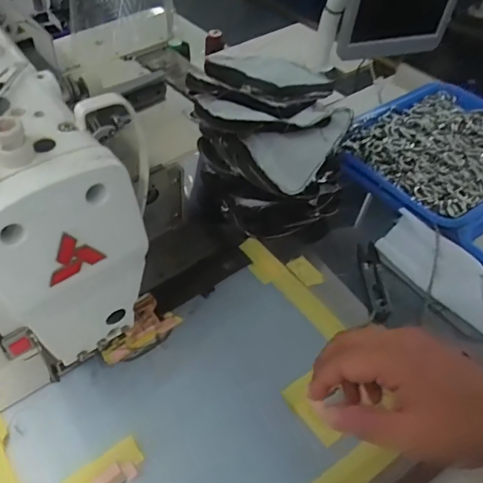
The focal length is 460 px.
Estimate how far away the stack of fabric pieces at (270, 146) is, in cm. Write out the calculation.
Edges: (263, 55), (263, 239)
Real size: about 22.4 cm
Size in pixels = 239 - 55 = 184 px
Distance = focal length * real size / size in pixels = 460 * 22.4 / 184 = 56.0 cm
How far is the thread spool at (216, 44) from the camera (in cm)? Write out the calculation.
Edges: (215, 29), (215, 53)
Real size: about 5.1 cm
Size in pixels = 53 - 29 = 24 px
Distance = focal length * real size / size in pixels = 460 * 5.1 / 24 = 97.8 cm
